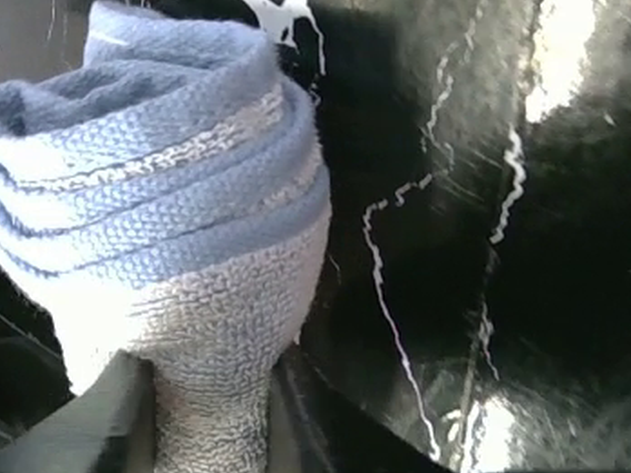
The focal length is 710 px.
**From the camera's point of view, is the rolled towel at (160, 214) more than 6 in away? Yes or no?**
no

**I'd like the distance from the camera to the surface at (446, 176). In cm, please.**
Roughly 12 cm.

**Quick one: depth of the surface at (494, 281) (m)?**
That's 0.12 m.

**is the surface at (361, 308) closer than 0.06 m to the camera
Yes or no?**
no

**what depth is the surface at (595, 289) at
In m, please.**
About 0.11 m.

